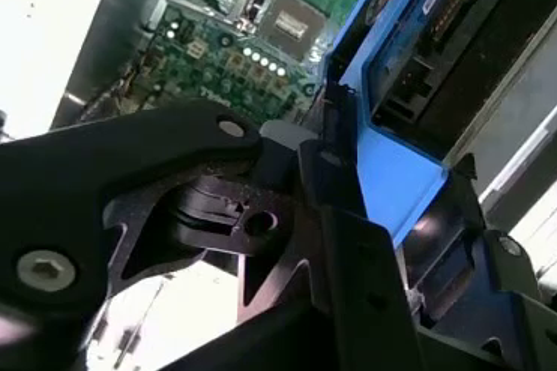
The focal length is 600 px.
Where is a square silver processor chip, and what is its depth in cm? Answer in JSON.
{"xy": [292, 24], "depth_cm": 44.1}
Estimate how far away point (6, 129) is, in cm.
33.7
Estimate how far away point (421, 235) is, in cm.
14.6
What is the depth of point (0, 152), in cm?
7.7
